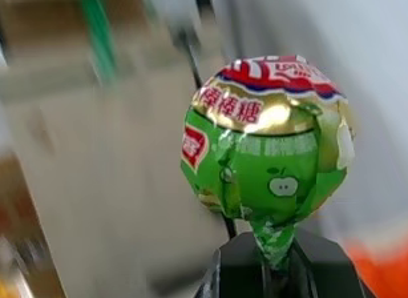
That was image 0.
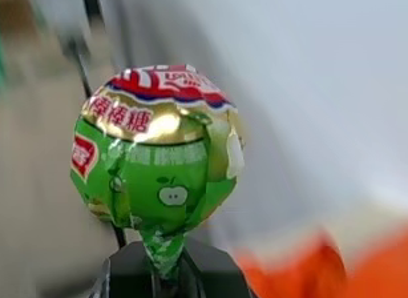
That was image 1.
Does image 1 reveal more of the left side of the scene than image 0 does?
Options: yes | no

no

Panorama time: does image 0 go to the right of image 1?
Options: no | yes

no

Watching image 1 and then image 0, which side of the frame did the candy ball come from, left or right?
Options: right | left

left

